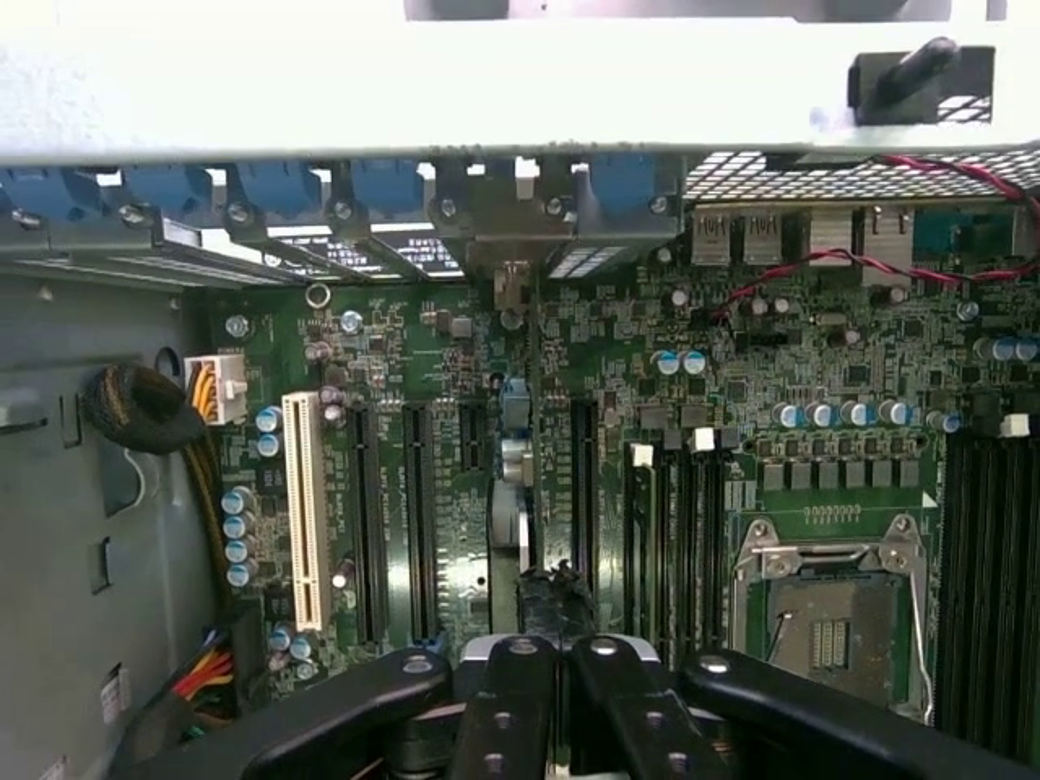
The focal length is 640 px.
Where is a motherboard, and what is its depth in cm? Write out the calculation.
Pixel: (732, 463)
Endpoints: (220, 447), (1025, 479)
Apparent span = √((1025 - 220)² + (479 - 447)²) = 806 px
True span ≈ 30.5 cm
Distance from the camera = focal length × true span / apparent span = 640 × 30.5 / 806 = 24.2 cm
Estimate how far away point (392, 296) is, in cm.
23.2
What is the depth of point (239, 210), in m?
0.121
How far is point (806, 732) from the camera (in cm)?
8.6
